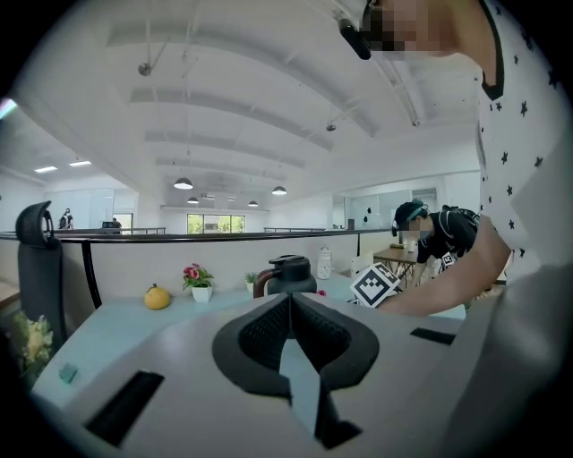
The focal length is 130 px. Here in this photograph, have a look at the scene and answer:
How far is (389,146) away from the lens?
9.058ft

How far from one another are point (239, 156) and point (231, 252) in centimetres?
471.1

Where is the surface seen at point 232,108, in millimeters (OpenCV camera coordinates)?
(-1238, -2654, 2313)

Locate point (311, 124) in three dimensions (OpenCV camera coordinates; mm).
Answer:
(613, -2731, 3062)

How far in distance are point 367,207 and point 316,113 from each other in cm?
384.7

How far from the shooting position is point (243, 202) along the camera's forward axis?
5.87 m

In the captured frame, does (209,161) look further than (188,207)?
No

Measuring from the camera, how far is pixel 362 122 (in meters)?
2.53

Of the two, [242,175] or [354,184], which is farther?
[242,175]

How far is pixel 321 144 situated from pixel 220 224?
4.92 metres

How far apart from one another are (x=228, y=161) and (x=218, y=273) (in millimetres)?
5154

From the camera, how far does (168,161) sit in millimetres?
3468

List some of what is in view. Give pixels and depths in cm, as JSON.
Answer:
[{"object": "kettle", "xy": [286, 275], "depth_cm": 32.1}]

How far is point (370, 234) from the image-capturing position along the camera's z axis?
135.9 centimetres

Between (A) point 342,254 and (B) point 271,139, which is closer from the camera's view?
(A) point 342,254

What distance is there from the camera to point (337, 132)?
3.21 metres

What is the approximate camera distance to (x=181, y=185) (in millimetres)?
2927

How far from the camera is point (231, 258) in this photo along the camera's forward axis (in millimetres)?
587
